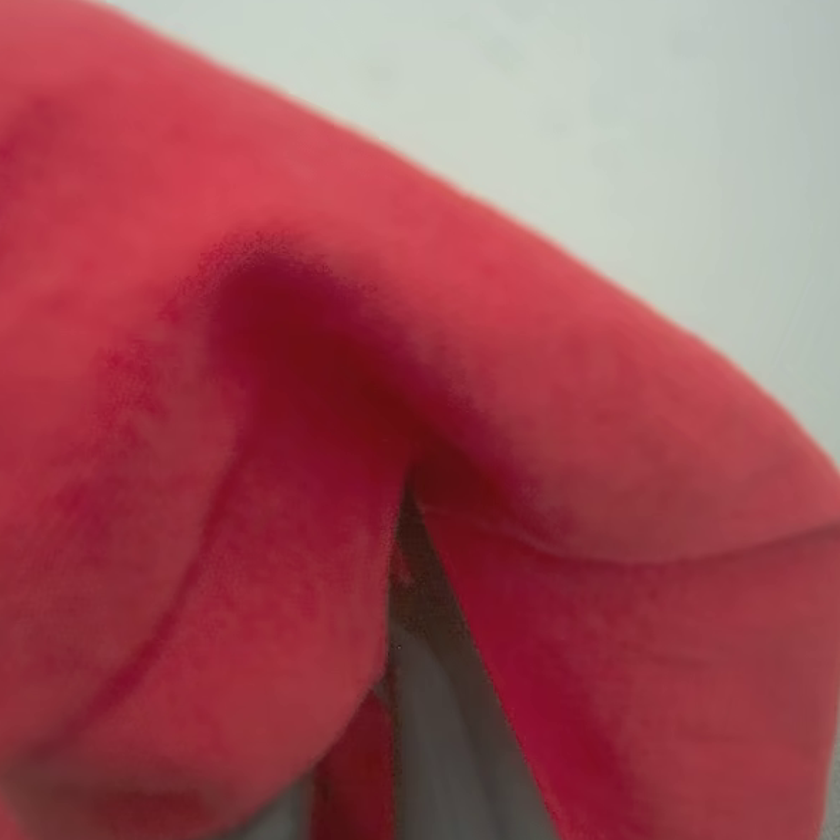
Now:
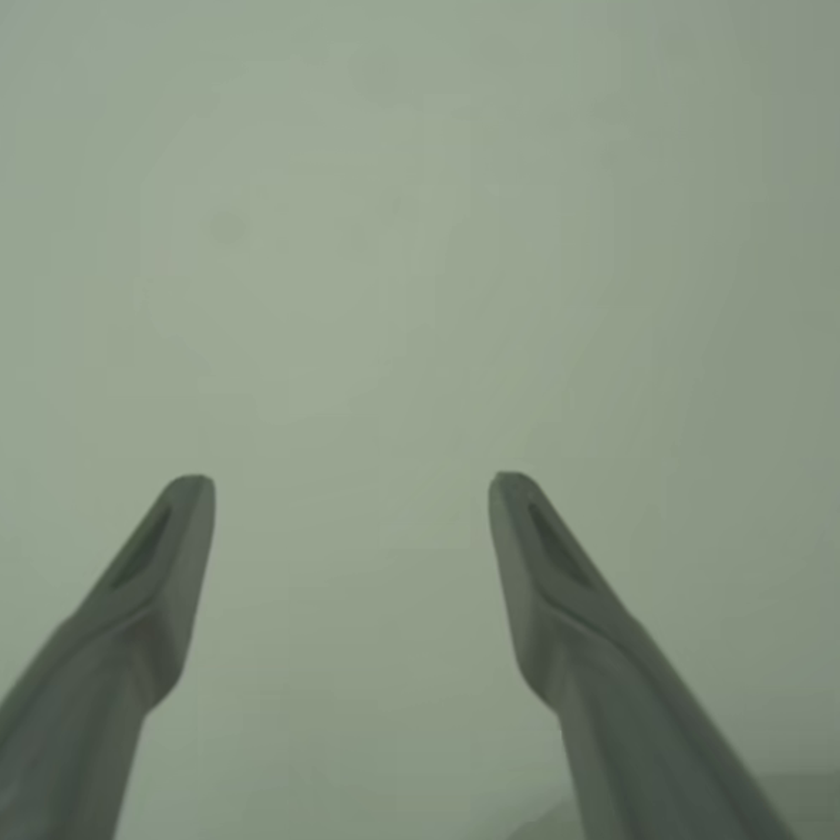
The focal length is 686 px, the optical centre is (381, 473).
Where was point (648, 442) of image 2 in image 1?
out of view
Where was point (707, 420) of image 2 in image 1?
out of view
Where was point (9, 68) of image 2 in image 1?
out of view
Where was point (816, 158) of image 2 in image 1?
out of view
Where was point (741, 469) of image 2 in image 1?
out of view
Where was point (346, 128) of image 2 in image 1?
out of view
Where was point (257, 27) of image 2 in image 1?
out of view
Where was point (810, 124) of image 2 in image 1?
out of view
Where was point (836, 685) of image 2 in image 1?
out of view
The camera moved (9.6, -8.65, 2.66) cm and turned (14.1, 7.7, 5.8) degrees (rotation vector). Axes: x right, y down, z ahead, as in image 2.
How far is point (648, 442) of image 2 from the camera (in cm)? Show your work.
Same point in image 1: out of view, so can't triangulate
Depth ≈ 52.0 cm
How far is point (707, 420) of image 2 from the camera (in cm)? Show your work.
Same point in image 1: out of view, so can't triangulate
Depth ≈ 51.3 cm
